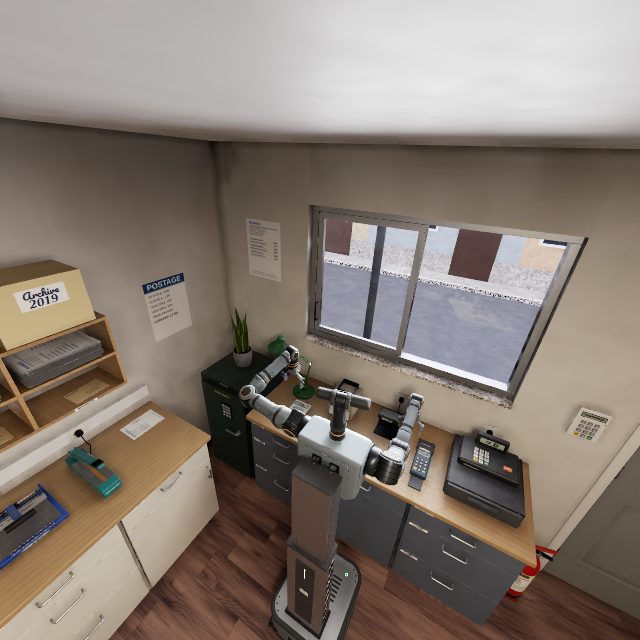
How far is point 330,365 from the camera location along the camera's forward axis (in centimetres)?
228.2

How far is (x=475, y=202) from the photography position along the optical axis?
142.3 cm

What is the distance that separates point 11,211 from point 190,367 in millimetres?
1421

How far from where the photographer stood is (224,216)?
222.3 cm

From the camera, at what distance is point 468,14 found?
222 mm

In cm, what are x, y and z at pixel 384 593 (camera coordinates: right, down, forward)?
(41.5, 176.0, 191.5)

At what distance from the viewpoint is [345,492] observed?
3.858 feet

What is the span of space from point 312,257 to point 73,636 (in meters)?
2.321

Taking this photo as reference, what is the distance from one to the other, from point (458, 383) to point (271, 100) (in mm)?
1801

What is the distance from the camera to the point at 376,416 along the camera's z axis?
2084 millimetres

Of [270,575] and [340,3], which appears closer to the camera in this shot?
[340,3]

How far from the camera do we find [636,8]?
8.00 inches

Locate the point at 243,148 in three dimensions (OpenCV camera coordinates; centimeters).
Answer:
(-49.4, -110.8, 192.2)

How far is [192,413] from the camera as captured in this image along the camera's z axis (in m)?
2.532

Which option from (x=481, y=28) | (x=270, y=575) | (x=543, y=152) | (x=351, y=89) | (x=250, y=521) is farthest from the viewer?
(x=250, y=521)

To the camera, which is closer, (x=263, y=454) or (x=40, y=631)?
(x=40, y=631)

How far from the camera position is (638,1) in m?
0.195

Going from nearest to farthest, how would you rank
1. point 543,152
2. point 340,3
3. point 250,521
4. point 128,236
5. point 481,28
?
1. point 340,3
2. point 481,28
3. point 543,152
4. point 128,236
5. point 250,521

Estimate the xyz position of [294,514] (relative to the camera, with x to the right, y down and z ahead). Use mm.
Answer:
(-104, 792, 1211)

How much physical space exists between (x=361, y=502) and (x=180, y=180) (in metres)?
2.301

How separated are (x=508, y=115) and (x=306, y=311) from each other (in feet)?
5.609

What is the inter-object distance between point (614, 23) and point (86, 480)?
2.209 meters

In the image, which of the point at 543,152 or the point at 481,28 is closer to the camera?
the point at 481,28
